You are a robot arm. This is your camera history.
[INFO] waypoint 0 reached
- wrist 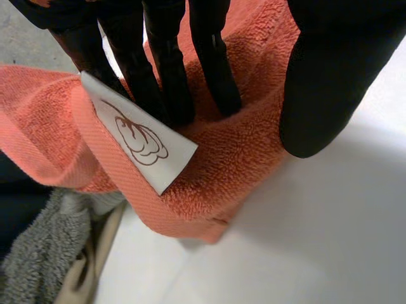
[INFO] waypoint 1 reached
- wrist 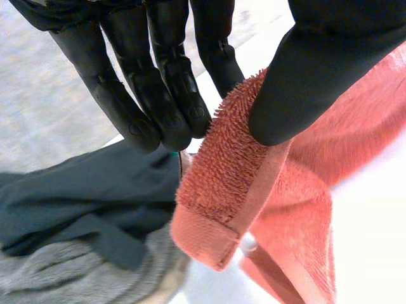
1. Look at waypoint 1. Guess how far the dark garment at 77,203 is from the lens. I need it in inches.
~10.0 inches
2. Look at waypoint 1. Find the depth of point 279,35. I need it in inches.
~27.2 inches
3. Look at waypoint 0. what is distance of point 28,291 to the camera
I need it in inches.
~5.9 inches
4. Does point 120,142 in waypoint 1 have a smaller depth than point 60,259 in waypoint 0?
Nope
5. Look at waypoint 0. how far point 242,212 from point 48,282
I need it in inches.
~5.1 inches
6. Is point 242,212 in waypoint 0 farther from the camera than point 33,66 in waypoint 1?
Nope
